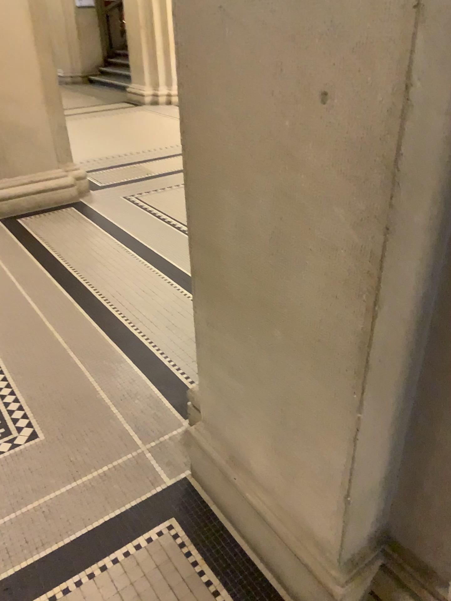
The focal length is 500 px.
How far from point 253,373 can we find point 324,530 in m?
0.42

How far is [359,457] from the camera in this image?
1100mm

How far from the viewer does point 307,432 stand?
1172 millimetres

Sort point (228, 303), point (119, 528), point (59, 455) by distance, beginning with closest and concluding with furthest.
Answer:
point (228, 303)
point (119, 528)
point (59, 455)

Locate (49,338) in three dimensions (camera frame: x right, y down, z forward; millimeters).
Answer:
(-930, 234, 2645)

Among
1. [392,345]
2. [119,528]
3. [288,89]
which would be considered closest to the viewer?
[288,89]

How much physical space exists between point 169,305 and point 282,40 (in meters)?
2.14

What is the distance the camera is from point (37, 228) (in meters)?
4.09

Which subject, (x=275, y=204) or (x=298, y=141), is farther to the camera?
(x=275, y=204)

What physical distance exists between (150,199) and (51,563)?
3.35m

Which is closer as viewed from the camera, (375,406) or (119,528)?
(375,406)

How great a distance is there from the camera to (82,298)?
3021 mm

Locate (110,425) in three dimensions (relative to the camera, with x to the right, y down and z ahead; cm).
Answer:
(-47, 54, 207)

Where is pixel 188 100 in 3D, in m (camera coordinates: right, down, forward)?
(-0.08, -0.44, 1.14)

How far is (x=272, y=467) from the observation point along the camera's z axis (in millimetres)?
1362

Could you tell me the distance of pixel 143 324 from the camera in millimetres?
2721

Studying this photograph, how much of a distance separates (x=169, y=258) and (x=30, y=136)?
5.94 feet

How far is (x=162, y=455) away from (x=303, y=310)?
114 centimetres

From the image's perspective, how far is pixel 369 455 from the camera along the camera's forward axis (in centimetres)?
112

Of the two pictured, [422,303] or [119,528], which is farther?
[119,528]

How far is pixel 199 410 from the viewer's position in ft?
5.40

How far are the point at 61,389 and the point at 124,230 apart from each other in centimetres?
191

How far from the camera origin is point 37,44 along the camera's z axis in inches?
158
